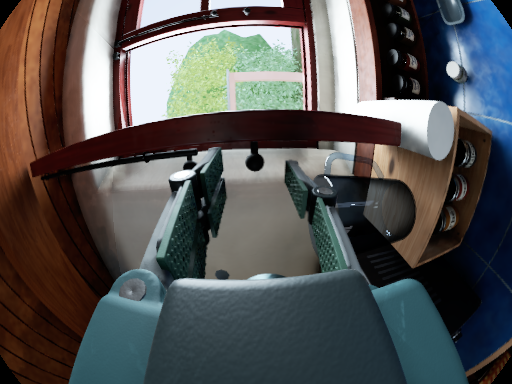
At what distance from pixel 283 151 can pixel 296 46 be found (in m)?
5.65

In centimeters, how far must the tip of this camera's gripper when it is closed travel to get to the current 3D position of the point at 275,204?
38.3

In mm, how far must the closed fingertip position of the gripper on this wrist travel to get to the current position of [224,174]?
375

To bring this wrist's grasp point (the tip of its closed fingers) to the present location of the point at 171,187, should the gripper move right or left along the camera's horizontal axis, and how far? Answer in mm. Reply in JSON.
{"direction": "left", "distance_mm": 55}

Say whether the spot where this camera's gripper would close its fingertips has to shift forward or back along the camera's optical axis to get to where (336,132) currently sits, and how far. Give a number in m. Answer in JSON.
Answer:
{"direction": "forward", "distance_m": 0.028}

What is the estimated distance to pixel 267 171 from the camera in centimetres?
54.1

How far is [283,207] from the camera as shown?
55.6 centimetres

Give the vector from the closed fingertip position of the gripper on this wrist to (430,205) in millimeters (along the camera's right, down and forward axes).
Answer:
(322, 35, 52)

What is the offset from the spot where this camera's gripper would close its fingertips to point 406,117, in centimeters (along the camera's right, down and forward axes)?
(22.8, -10.3, 1.8)

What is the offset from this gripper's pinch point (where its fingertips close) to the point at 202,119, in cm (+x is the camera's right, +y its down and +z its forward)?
(-6.1, -7.4, 1.9)

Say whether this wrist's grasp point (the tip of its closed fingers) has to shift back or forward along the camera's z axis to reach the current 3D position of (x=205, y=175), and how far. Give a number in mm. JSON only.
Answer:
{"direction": "back", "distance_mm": 52}

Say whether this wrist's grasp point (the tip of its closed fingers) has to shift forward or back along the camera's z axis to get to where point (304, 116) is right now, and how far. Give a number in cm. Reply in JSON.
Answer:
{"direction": "forward", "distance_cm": 2.1}

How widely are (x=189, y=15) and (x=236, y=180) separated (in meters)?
0.69

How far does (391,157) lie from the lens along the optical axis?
1.111ft

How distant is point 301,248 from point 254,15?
896mm

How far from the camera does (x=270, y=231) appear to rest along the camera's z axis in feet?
1.93

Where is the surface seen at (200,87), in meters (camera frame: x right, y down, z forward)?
(-1.307, -2.460, 3.687)

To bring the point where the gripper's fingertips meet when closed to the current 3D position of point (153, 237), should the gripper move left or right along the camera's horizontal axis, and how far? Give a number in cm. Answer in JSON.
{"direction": "left", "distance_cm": 4.6}

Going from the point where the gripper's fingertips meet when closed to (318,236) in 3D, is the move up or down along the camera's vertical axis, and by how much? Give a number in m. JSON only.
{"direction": "down", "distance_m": 0.039}

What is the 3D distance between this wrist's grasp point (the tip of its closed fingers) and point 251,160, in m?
0.07
